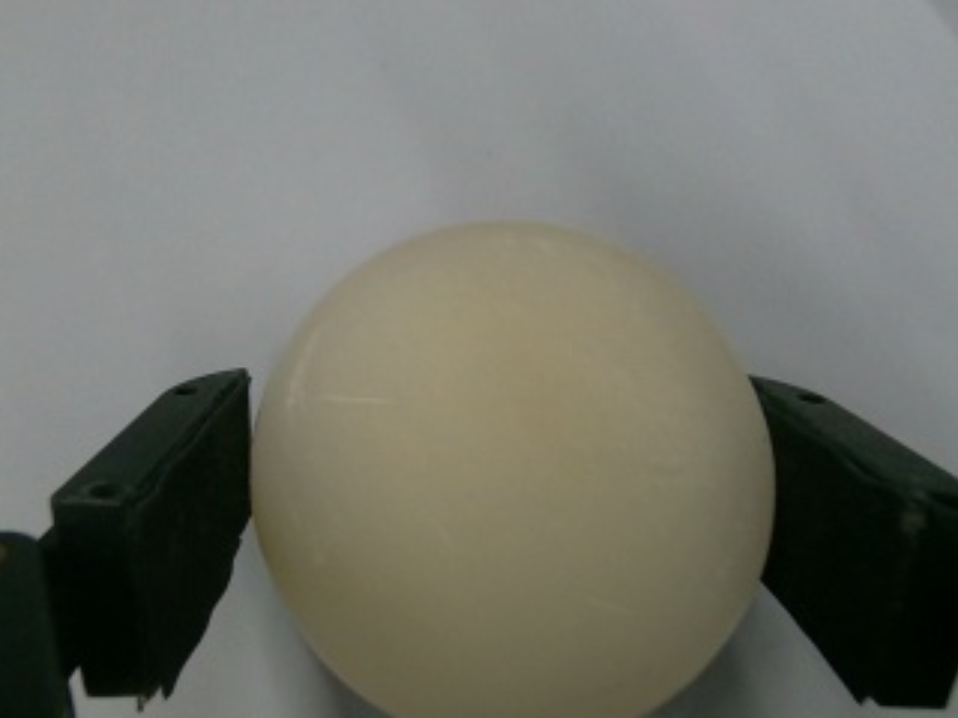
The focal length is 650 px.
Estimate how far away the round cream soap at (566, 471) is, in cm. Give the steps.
Real size ~ 5.8 cm
Opposite edges: (255, 471), (770, 471)
Apparent size = 770 - 255 = 515 px
Depth = focal length * real size / apparent size = 650 * 5.8 / 515 = 7.3 cm
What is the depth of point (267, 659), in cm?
10.5
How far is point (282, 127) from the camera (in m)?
0.129
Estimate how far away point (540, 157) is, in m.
0.125
